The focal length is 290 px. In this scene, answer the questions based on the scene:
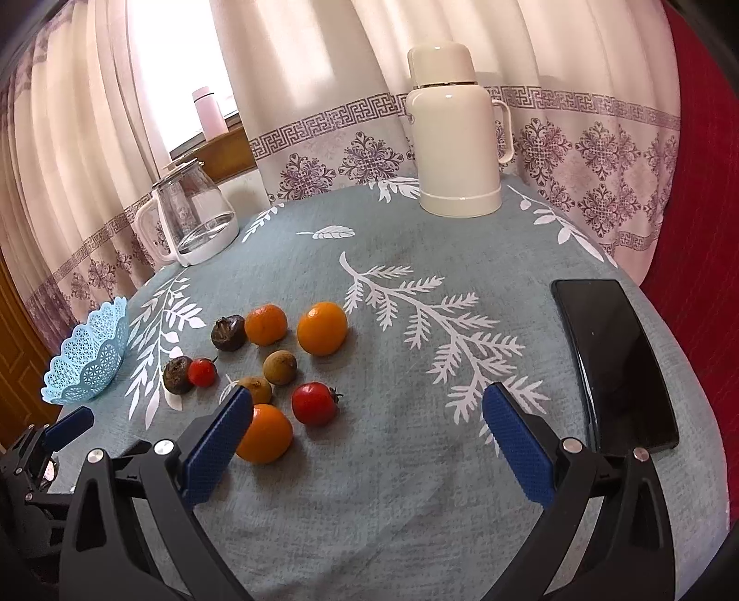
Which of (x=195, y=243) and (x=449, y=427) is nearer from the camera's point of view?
(x=449, y=427)

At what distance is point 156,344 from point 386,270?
1.043 feet

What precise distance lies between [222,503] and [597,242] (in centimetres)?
89.3

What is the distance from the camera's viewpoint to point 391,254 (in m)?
0.316

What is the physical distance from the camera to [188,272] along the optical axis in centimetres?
45.4

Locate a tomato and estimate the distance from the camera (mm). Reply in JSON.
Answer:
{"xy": [313, 403], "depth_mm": 170}

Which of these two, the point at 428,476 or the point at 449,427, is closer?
the point at 428,476

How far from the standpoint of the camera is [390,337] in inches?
8.82

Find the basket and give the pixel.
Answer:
(87, 365)

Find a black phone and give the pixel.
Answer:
(612, 359)

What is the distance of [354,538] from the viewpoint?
11.4 centimetres

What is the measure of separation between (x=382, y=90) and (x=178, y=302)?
1.751ft

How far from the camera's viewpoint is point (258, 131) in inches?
19.32

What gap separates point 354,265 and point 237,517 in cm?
26.6

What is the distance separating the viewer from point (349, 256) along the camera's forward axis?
13.09 inches

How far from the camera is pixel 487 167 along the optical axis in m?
0.323

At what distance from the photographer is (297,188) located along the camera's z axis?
1.965 ft

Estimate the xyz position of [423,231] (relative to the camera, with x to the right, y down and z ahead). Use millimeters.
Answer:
(71, -91, 344)

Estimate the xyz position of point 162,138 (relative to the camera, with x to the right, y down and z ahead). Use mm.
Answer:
(-549, -446, 518)

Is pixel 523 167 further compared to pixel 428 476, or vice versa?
pixel 523 167
